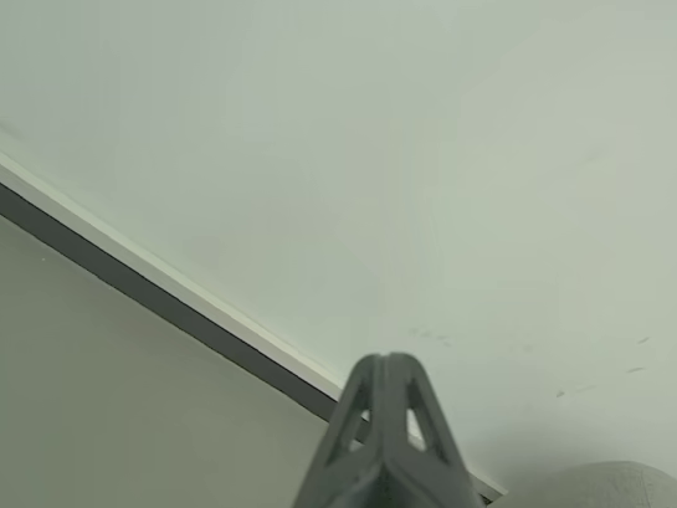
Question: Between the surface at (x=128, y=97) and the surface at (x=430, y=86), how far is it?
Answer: 0.282 m

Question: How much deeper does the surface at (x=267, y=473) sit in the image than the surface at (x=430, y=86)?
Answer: 0.131 m

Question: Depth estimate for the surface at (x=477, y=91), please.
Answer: 0.549 m

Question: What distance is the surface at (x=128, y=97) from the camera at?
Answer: 0.593 m

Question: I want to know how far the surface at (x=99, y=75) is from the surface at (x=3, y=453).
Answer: 0.349 m

